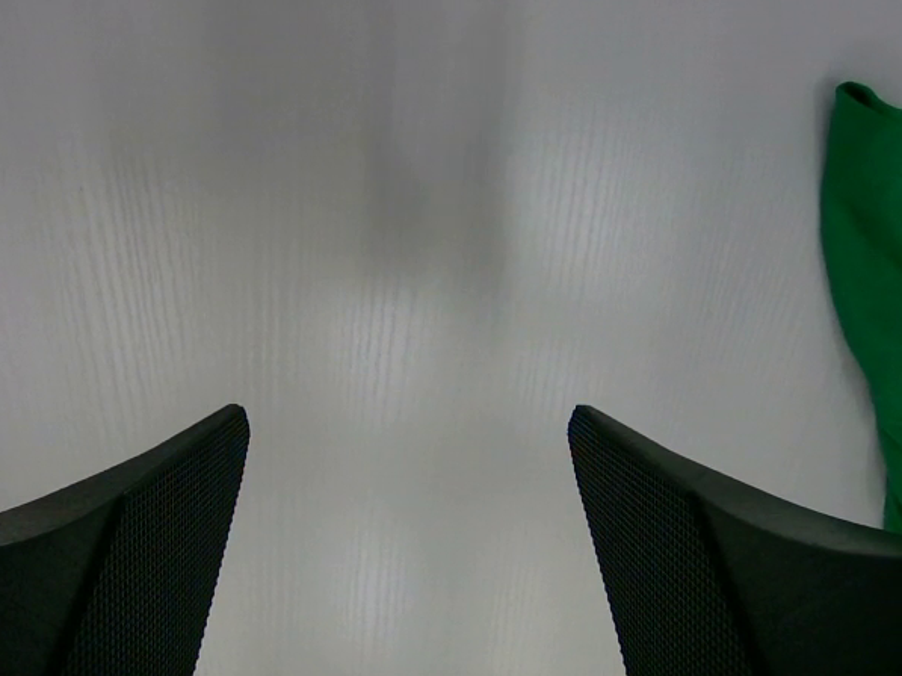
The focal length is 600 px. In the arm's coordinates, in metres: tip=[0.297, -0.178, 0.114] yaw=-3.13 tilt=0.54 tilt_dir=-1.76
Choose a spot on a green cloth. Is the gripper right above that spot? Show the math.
Green cloth: pixel (863, 161)
Spot straight below the gripper: (379, 314)
Offset right in the image ≈ 0.191 m
Offset up in the image ≈ 0.061 m
Image right, in the arm's axes = (cos(yaw), sin(yaw)) = (cos(-3.13), sin(-3.13)) = (-1.000, -0.012)
Image up, in the arm's axes = (-sin(yaw), cos(yaw)) = (0.012, -1.000)
Move = offset right × image right + offset up × image up = 0.191 × (-1.000, -0.012) + 0.061 × (0.012, -1.000) = (-0.190, -0.063) m
Target = tip + move = (0.297, -0.178) + (-0.190, -0.063) = (0.107, -0.241) m
Distance to move = √((-0.190)² + (-0.063)²) = 0.200 m
Lined up (within 0.02 m)? 0.200 ≥ 0.02, so no
